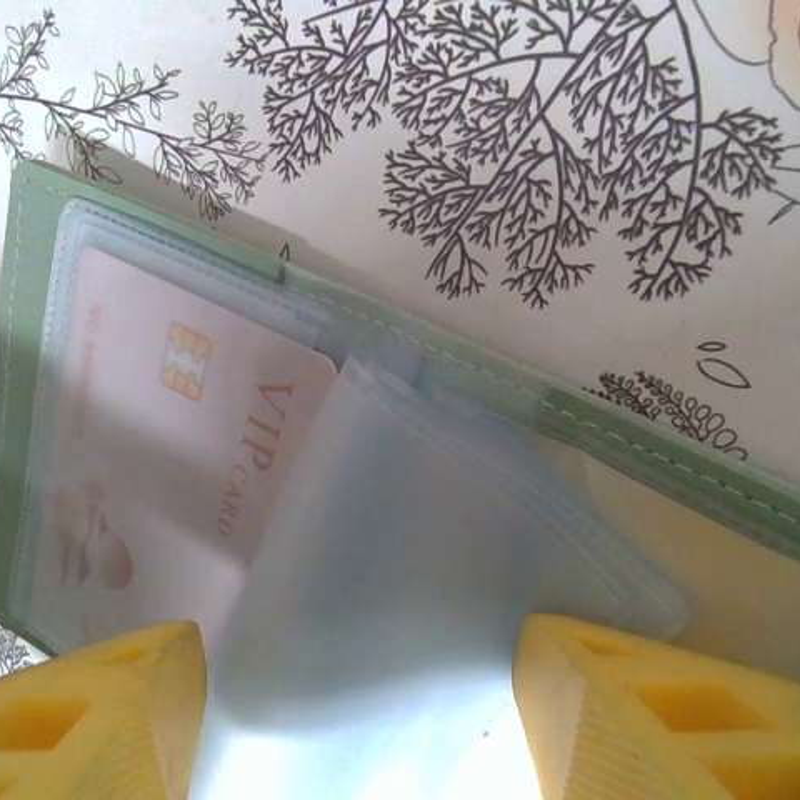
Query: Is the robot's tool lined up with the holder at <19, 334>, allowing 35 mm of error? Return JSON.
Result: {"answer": false}
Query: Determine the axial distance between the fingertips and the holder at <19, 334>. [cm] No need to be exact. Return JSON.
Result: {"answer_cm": 5}
